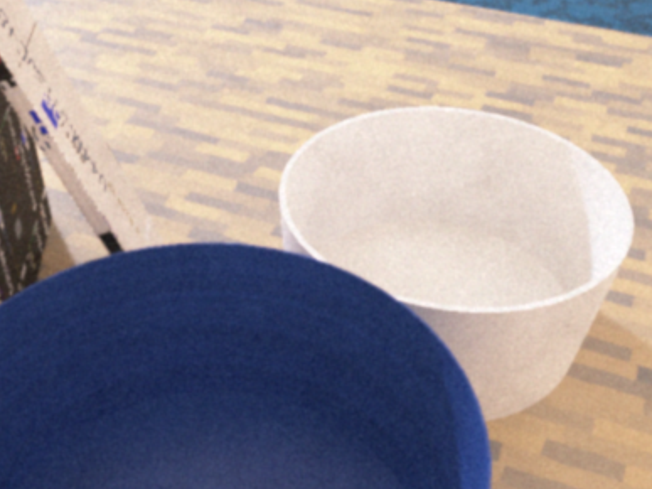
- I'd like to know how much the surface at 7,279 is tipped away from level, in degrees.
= 89
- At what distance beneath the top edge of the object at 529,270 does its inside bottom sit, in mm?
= 72
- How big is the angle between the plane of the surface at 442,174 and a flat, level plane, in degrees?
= 85
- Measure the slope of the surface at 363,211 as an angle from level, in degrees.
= 85
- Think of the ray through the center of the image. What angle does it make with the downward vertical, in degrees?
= 52
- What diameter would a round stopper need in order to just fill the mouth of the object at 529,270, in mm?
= 160
